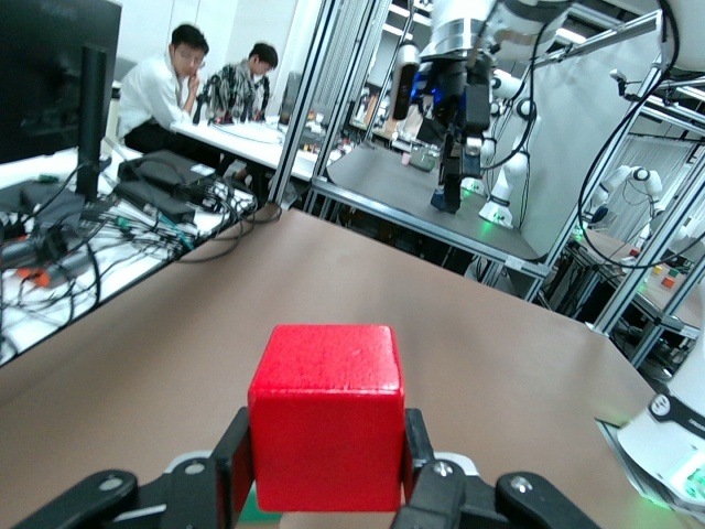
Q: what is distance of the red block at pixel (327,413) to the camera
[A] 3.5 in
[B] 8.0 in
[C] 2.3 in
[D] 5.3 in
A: D
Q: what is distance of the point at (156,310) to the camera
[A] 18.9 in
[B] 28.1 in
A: B
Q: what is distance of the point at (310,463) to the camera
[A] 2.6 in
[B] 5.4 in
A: B
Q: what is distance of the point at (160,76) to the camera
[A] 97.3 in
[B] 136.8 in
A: A
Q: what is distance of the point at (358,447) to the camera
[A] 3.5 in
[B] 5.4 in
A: B
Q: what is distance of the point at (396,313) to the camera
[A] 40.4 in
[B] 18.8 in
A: A
